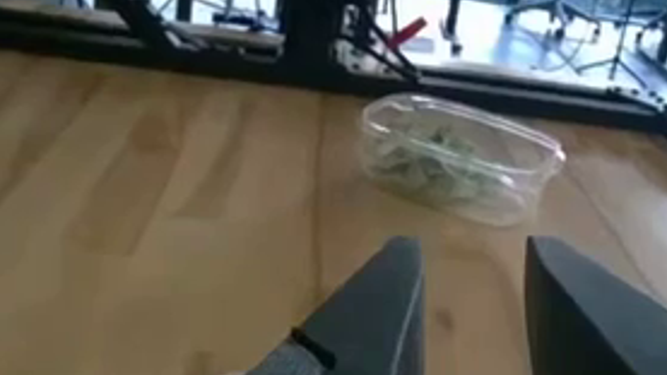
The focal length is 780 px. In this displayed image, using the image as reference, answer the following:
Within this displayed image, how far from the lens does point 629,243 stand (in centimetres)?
53.2

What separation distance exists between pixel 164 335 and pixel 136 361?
0.022 m

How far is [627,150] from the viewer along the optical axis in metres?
0.716

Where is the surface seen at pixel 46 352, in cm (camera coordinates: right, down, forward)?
(-12.6, 7.3, 36.8)

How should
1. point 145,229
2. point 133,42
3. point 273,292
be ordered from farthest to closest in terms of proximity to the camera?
point 133,42
point 145,229
point 273,292

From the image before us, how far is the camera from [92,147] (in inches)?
22.54

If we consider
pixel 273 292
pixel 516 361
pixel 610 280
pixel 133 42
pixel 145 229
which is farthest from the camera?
pixel 133 42

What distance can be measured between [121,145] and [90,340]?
0.749 feet

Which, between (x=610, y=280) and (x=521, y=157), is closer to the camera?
(x=610, y=280)

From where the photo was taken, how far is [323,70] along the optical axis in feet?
2.446

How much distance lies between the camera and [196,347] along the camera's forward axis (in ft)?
1.253

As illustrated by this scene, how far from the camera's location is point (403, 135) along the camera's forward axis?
0.545 m

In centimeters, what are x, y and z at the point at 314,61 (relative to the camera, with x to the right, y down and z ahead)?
(-1.7, -12.0, 74.3)

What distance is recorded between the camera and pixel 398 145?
55.0cm

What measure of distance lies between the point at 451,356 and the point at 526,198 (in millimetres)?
167

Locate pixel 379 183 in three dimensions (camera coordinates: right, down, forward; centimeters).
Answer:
(3.4, -0.3, 57.0)

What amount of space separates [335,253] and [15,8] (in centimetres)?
48.2

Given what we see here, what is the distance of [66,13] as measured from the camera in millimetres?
791

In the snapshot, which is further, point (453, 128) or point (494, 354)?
point (453, 128)

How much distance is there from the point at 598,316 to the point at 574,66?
159.73 inches

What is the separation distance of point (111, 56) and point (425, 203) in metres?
0.354

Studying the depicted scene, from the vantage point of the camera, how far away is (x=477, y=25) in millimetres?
4232

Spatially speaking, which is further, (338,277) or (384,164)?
(384,164)
